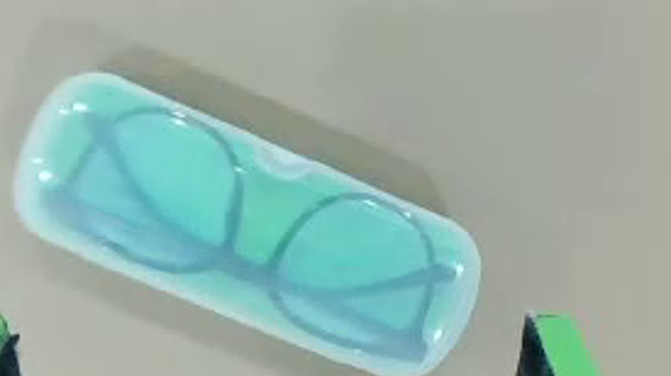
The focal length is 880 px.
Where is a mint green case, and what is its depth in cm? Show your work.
Location: (250, 257)
Edges: (28, 136), (467, 326)
Size in pixels = √((467 - 28)² + (326 - 136)²) = 478 px
True size ≈ 16.1 cm
Depth = focal length × true size / size in pixels = 880 × 16.1 / 478 = 29.6 cm
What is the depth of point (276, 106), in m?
0.31
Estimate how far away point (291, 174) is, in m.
0.29
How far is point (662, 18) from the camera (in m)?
0.33
